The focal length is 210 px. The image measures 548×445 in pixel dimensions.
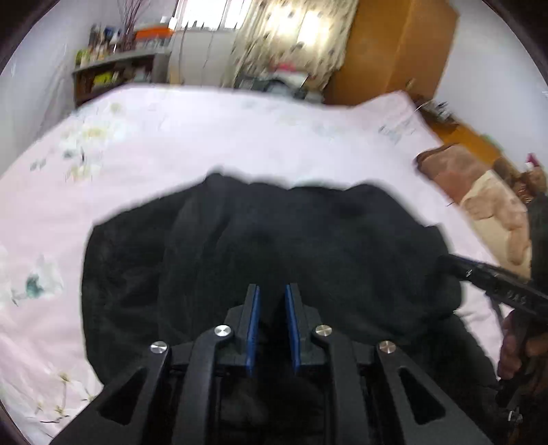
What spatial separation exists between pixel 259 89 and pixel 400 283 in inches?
65.05

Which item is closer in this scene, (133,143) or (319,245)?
(319,245)

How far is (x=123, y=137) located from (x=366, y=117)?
1.303m

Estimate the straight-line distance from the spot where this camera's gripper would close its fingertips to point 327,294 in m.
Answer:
0.043

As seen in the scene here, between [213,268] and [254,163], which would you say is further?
[254,163]

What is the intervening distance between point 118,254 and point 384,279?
220 millimetres

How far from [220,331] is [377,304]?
0.420 feet

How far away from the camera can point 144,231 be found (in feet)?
0.496

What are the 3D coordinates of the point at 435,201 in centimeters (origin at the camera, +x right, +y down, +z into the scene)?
(54.8, -10.9, 53.4)

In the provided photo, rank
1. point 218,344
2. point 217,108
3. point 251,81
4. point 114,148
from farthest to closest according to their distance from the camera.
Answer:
point 251,81 → point 217,108 → point 114,148 → point 218,344

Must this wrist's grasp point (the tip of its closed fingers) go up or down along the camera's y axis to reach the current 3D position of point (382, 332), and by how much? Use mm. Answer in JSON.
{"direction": "down", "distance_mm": 39}

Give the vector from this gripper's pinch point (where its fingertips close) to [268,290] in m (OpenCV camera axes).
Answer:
(-0.001, 0.001, 0.002)

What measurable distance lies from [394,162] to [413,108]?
84.9cm

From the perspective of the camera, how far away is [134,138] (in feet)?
1.145

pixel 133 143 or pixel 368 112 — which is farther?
pixel 368 112

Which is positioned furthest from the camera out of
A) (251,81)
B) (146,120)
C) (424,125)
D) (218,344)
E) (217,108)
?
(251,81)

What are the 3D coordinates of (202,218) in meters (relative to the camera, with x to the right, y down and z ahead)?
(-0.053, -0.013, 0.163)

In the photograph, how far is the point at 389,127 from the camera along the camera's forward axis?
100.0cm

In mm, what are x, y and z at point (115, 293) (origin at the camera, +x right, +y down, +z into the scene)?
(-108, 42, 115)

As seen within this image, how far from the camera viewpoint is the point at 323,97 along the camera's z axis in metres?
1.568

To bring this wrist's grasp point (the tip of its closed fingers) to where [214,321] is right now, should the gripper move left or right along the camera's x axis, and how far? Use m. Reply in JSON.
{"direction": "left", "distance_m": 0.032}

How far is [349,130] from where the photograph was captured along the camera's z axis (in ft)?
2.663

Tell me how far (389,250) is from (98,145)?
0.524 meters

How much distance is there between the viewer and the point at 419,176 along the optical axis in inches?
26.59

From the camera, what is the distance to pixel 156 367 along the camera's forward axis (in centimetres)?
5.2

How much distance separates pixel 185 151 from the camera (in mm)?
359

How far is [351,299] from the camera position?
0.144 m
